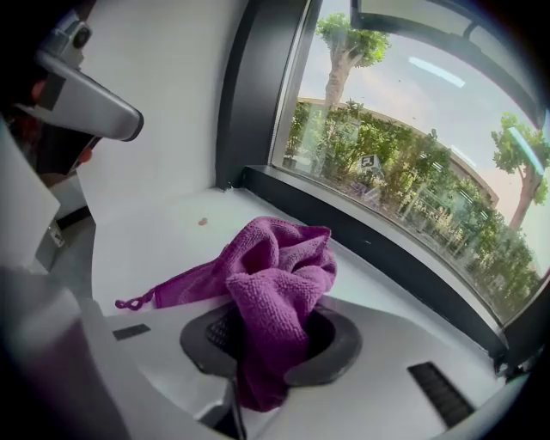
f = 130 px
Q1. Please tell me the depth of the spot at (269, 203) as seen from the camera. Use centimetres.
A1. 25.7 cm

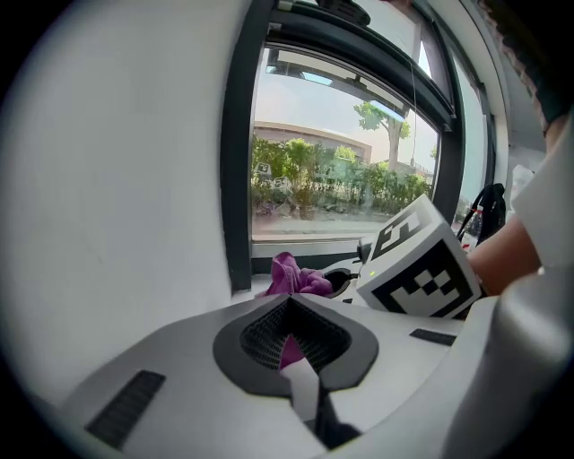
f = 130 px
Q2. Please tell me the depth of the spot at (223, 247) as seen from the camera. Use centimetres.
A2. 22.5 cm

